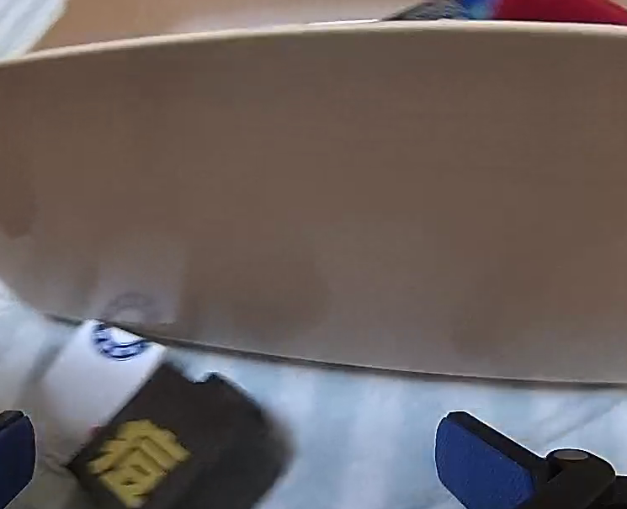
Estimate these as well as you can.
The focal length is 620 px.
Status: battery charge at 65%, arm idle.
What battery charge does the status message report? 65%
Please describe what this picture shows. A large brownish container stands on a pale blue cloth, with a black and white item bearing a yellow character lying beside it and blue and black gripper fingers at the bottom edges.
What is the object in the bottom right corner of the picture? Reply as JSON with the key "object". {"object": "gripper finger"}
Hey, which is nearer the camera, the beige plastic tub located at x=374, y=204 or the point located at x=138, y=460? beige plastic tub
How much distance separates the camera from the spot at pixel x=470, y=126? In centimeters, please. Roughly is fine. 9
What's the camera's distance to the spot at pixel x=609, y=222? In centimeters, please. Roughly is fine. 10
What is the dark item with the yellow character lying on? A pale blue cloth
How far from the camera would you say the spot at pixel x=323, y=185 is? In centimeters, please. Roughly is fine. 11
